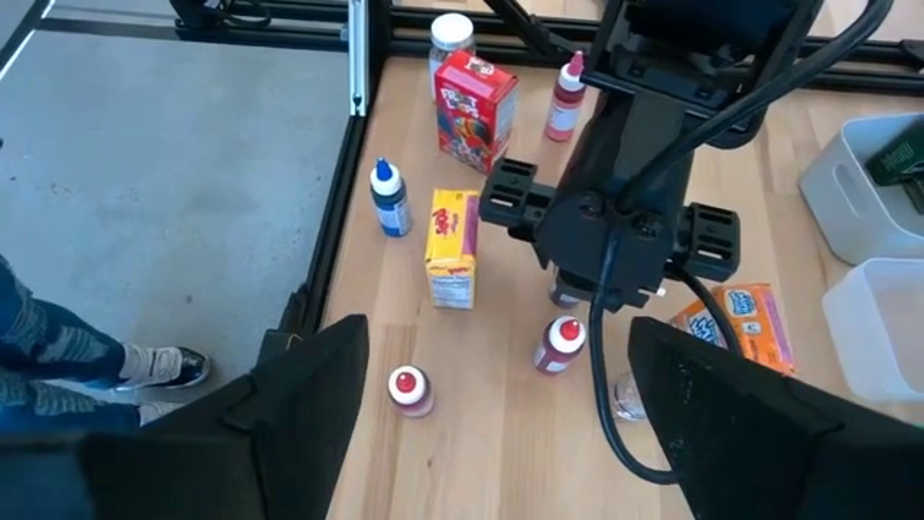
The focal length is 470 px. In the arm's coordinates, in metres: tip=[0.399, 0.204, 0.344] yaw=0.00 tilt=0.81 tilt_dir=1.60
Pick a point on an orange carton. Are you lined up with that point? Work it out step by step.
Orange carton: at (745, 301)
Where the gripper would land, going straight down: (484, 447)
Offset right in the picture: about 0.200 m
Offset up in the picture: about 0.094 m
Picture right, in the arm's axes = (cos(yaw), sin(yaw)) = (cos(0.00), sin(0.00)) = (1.000, 0.000)
Picture up, in the arm's axes = (-sin(yaw), cos(yaw)) = (0.000, 1.000)
Move = offset right * picture right + offset up * picture up = 0.200 * (1.000, 0.000) + 0.094 * (0.000, 1.000) = (0.200, 0.094) m
New position = tip + move = (0.399, 0.204) + (0.200, 0.094) = (0.599, 0.298) m
Distance to move = sqrt(0.200^2 + 0.094^2) = 0.221 m
Lined up (within 0.02 m)? 0.221 >= 0.02, so no
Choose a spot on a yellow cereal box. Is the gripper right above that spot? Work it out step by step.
Yellow cereal box: at (454, 215)
Where the gripper would land, going straight down: (484, 447)
Offset right in the picture: about -0.023 m
Offset up in the picture: about 0.168 m
Picture right, in the arm's axes = (cos(yaw), sin(yaw)) = (cos(0.00), sin(0.00)) = (1.000, 0.000)
Picture up, in the arm's axes = (-sin(yaw), cos(yaw)) = (0.000, 1.000)
Move = offset right * picture right + offset up * picture up = -0.023 * (1.000, 0.000) + 0.168 * (0.000, 1.000) = (-0.023, 0.168) m
New position = tip + move = (0.399, 0.204) + (-0.023, 0.168) = (0.376, 0.372) m
Distance to move = sqrt((-0.023)^2 + 0.168^2) = 0.170 m
Lined up (within 0.02 m)? 0.170 >= 0.02, so no
